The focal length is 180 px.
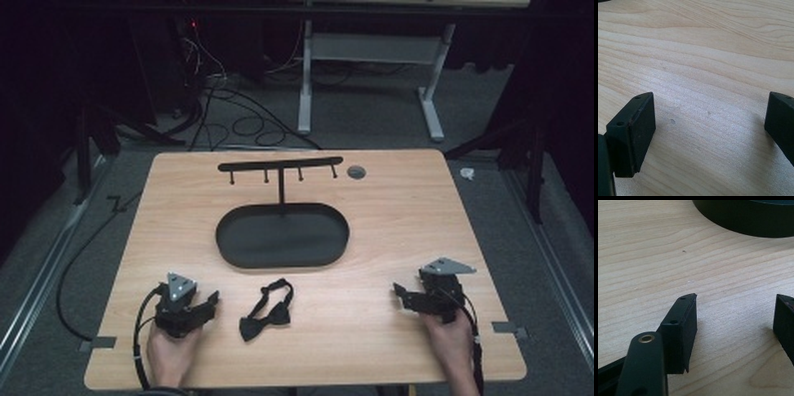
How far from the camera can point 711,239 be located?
0.15 m

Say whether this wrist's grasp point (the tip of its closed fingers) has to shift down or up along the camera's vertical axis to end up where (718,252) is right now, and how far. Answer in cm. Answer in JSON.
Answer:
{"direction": "up", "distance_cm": 4.4}

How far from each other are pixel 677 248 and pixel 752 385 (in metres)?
0.11

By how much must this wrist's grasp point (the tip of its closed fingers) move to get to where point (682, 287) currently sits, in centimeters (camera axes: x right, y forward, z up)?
(-3.3, 1.4, 1.5)

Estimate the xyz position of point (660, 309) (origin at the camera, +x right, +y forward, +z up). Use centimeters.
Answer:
(-2.2, 11.8, -0.7)

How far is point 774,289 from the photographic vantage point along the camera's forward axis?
0.12m

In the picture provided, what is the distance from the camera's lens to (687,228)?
158mm

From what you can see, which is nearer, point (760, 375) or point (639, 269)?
point (760, 375)

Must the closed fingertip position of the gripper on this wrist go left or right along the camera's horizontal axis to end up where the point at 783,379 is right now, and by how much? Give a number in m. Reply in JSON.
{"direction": "right", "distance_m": 0.023}

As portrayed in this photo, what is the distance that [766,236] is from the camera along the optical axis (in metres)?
0.14

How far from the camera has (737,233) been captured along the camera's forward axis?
0.15m

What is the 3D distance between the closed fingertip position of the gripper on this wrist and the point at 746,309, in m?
0.009

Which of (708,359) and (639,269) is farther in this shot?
(639,269)

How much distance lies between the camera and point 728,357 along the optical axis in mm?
98

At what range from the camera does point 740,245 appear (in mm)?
143

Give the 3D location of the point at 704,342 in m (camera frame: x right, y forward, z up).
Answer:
(0.005, 0.104, -0.026)

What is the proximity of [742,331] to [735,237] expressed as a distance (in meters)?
0.09

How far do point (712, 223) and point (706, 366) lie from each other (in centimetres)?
12.3

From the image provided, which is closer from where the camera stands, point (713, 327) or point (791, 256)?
point (713, 327)

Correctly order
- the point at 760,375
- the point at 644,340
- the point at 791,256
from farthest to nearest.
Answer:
the point at 791,256 → the point at 760,375 → the point at 644,340

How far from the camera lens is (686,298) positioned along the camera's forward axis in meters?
0.09

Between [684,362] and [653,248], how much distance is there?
104 millimetres

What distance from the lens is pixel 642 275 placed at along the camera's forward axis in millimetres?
134

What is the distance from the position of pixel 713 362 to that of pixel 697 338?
0.056ft

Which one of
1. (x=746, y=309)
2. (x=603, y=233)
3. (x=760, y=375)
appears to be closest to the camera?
(x=760, y=375)

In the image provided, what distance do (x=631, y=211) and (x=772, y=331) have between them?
0.537 ft

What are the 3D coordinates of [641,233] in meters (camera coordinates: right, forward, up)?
(-0.046, 0.159, 0.056)
